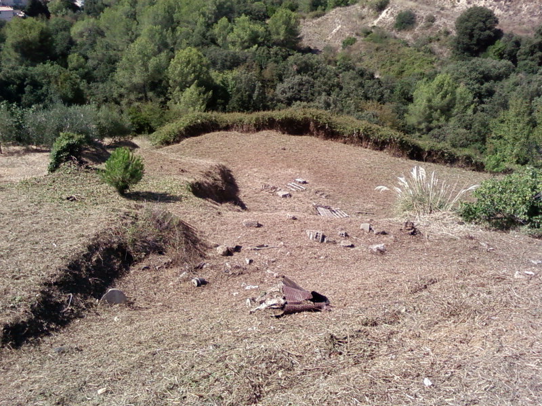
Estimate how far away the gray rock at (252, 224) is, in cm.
694.5
